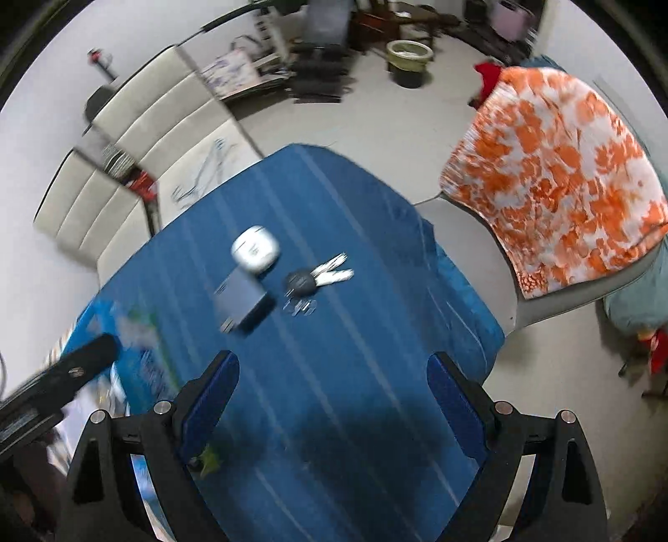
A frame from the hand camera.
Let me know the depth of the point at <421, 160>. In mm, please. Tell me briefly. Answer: Maybe 1080 mm.
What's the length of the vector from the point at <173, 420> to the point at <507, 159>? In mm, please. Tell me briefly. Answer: My estimate is 566 mm.
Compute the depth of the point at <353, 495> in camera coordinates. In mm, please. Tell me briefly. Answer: Roughly 234 mm from the viewpoint.
